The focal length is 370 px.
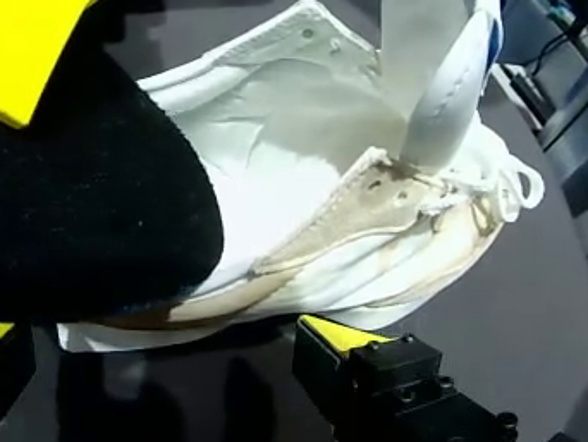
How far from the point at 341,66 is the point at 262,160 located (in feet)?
0.189

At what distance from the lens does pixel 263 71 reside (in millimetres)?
124

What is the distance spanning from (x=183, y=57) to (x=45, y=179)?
0.219 meters

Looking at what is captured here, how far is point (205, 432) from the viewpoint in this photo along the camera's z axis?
0.490 feet

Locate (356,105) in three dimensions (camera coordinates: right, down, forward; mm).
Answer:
(28, -47, 147)

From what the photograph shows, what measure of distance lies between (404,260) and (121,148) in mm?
120

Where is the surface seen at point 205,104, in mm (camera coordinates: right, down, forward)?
(-32, -44, 130)

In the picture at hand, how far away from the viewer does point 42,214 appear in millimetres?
52

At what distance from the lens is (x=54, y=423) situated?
4.97 inches

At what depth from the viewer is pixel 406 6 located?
10.2 cm

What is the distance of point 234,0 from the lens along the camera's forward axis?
11.35 inches

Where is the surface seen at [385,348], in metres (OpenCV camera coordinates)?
(0.025, 0.031, 0.086)

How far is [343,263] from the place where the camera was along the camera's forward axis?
0.366 ft

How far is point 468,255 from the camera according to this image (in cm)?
18.1

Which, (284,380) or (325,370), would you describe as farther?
(284,380)

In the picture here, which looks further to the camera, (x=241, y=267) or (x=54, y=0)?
(x=241, y=267)

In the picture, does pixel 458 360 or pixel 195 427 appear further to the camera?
pixel 458 360

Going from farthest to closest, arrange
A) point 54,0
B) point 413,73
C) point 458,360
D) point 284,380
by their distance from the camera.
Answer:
1. point 458,360
2. point 284,380
3. point 413,73
4. point 54,0

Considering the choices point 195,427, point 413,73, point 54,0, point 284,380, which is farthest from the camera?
point 284,380

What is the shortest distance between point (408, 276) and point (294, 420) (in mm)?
87

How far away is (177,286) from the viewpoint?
0.084 meters

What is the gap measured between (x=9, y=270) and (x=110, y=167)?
36mm

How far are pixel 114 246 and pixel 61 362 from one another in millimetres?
121
